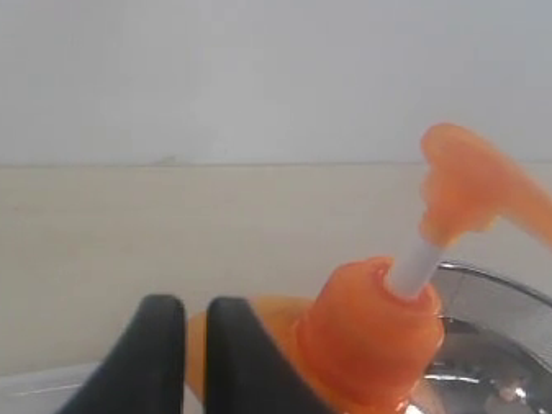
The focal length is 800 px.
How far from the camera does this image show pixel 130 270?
56.9 cm

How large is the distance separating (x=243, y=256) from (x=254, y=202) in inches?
3.20

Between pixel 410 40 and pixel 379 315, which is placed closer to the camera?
pixel 379 315

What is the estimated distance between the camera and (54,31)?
21.85 inches

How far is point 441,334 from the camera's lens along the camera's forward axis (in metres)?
0.225

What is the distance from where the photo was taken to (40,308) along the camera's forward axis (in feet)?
1.675

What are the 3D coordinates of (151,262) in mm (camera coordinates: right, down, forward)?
(-91, 41, 585)

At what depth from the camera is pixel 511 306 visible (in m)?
0.575

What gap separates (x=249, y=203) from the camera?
2.266 feet

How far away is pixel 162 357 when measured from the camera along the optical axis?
10.0 cm

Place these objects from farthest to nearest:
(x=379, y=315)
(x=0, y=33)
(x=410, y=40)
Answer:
(x=410, y=40)
(x=0, y=33)
(x=379, y=315)

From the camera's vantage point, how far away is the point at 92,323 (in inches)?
20.28

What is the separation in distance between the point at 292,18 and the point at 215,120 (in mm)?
107

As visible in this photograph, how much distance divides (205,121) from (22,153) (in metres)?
0.155

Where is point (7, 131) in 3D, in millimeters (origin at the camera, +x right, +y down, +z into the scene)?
(-202, -57, 592)

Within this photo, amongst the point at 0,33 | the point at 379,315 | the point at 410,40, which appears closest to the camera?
the point at 379,315

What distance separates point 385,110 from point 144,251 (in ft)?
0.974

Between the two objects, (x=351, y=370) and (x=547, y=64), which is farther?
(x=547, y=64)

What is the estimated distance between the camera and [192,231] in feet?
2.070

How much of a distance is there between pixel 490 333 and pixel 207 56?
29.2 cm

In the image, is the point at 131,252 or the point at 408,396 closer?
the point at 408,396

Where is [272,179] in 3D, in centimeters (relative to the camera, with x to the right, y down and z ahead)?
(-0.3, -2.6, 73.9)

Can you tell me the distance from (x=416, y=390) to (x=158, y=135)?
0.456 m
